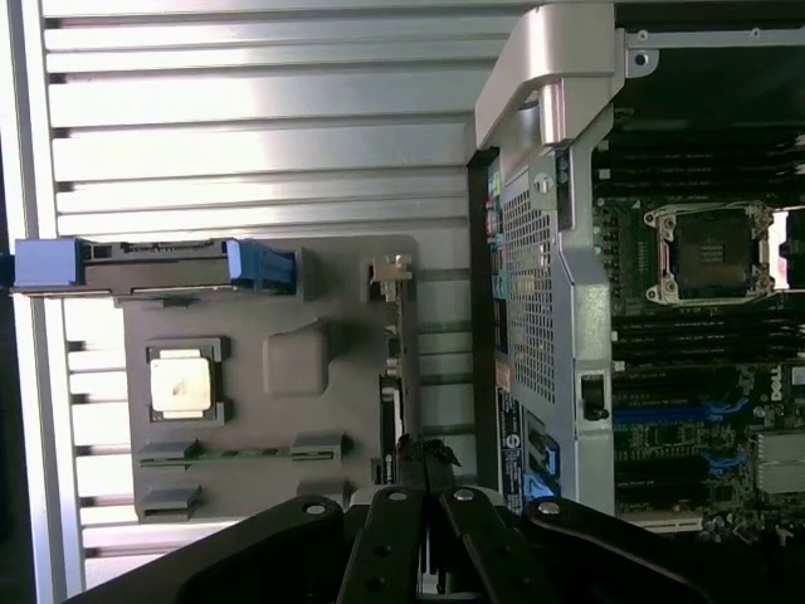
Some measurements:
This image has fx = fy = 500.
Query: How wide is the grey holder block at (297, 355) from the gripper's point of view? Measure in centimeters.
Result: Around 3.2 cm.
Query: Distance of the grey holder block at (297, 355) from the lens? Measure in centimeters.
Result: Around 23.1 cm.
